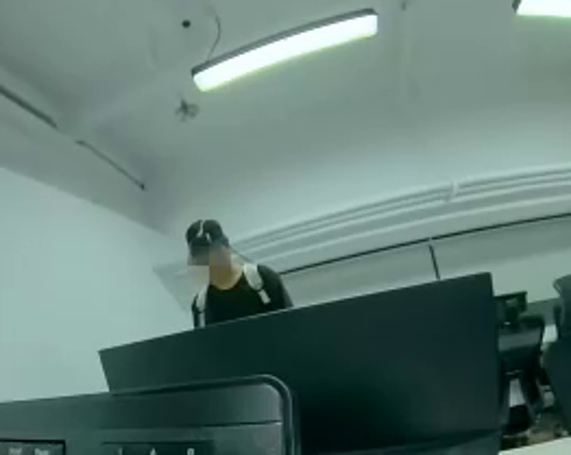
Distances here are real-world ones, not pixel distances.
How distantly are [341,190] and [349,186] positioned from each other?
0.093 meters

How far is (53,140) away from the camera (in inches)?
97.67

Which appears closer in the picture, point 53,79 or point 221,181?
point 53,79

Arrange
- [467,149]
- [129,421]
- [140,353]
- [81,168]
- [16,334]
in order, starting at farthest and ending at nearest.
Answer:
[467,149], [81,168], [16,334], [140,353], [129,421]

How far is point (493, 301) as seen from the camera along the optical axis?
41.9 cm

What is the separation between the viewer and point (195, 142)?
3.640m

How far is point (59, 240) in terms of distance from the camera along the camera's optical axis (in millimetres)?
1974

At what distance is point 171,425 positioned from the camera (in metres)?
0.085

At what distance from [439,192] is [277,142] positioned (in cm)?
162.4

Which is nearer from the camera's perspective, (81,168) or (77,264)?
(77,264)

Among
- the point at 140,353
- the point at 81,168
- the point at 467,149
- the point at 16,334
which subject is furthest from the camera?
the point at 467,149

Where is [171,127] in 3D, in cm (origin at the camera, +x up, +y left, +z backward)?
(106.1, 109.6, -334.1)

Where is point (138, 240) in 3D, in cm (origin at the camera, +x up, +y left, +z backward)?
(-6.4, 140.5, -304.3)

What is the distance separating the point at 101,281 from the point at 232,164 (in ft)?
6.461

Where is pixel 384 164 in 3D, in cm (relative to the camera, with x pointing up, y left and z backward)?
(62.6, -94.9, -338.8)

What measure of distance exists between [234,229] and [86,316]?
1.922m

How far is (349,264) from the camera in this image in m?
3.709

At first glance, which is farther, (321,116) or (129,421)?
(321,116)

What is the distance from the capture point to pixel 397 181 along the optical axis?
3339mm

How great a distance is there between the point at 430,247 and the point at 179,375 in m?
3.521

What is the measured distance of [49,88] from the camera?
2.390 m

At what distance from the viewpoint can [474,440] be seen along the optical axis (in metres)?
0.380

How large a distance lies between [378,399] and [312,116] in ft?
11.405
